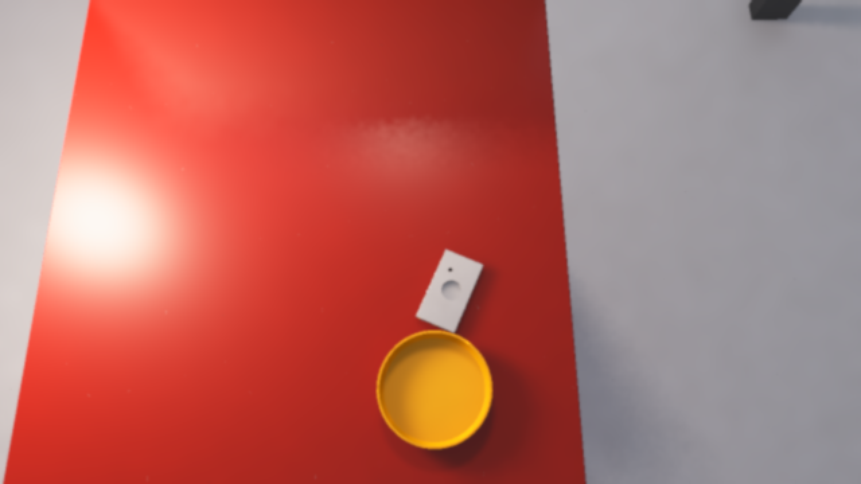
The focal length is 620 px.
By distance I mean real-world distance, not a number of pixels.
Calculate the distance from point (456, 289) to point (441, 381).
about 127 mm
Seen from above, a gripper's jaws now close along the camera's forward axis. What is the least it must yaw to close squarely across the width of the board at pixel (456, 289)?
about 66°
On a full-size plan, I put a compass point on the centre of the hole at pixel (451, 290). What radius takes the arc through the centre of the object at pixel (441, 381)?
about 135 mm
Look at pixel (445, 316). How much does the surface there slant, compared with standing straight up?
about 90°
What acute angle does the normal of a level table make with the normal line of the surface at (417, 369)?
about 0°
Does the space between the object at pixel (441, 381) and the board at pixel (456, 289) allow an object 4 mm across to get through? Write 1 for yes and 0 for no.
1
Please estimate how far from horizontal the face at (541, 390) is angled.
about 0°
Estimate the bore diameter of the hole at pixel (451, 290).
about 28 mm
